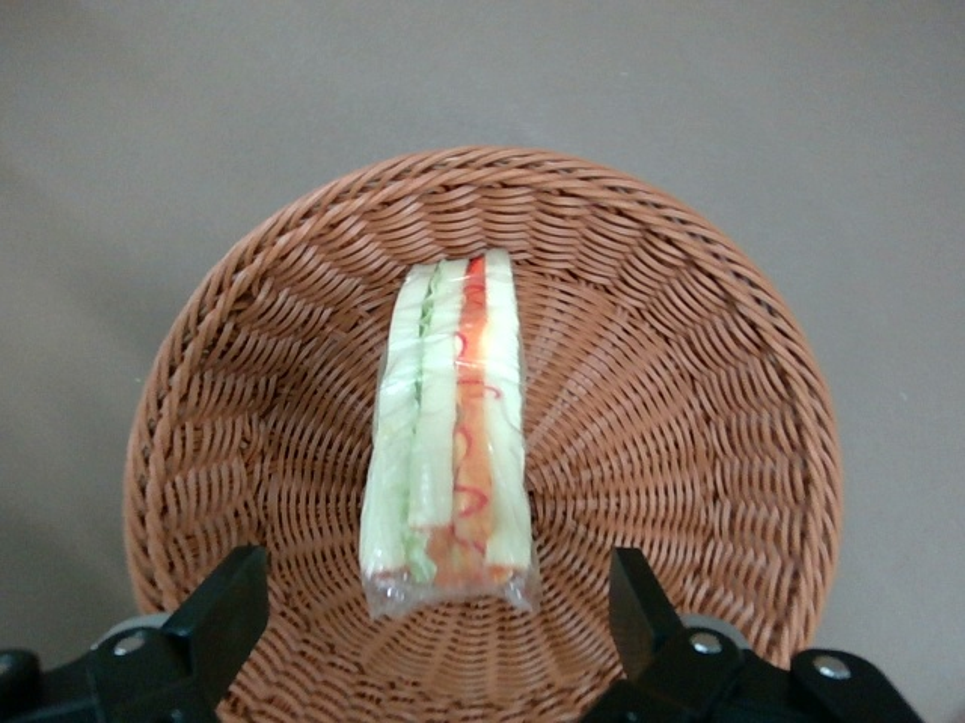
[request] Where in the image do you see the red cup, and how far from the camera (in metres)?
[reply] I can't tell, because I don't see any red cup.
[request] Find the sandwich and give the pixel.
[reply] 451,437
